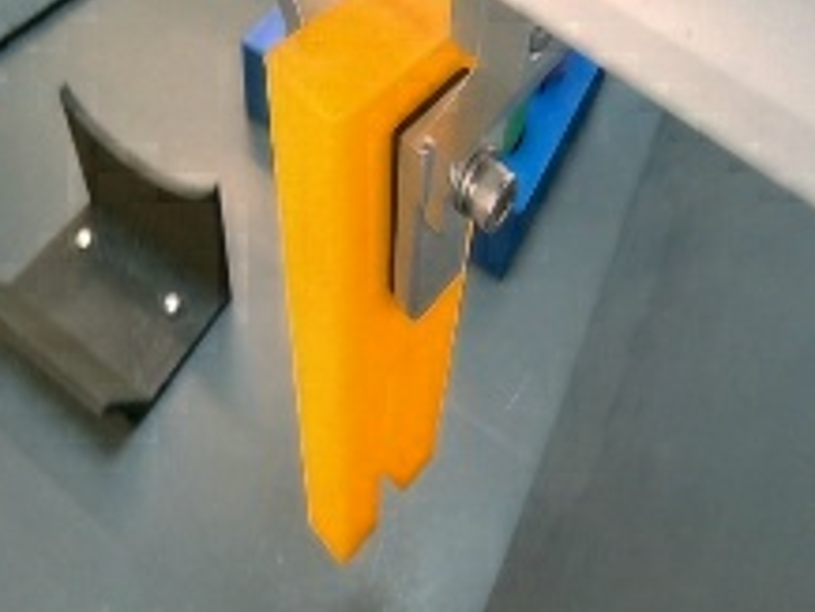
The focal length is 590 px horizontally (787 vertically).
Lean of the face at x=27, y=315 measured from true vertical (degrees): 40
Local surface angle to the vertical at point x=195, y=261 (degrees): 3
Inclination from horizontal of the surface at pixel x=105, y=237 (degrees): 4
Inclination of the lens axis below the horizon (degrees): 49
